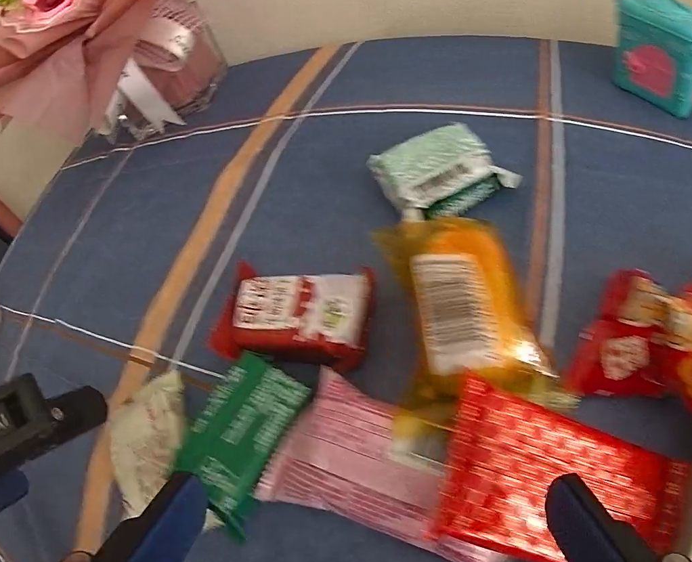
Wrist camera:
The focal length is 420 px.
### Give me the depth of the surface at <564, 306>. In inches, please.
7.2 inches

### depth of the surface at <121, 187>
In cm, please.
38.5 centimeters

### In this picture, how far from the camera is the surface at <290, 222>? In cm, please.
26.7 centimeters

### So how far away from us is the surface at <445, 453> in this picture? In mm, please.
134 millimeters

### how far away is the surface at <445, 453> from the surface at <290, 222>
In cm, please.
18.0 centimeters

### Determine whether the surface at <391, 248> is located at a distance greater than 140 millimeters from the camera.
yes

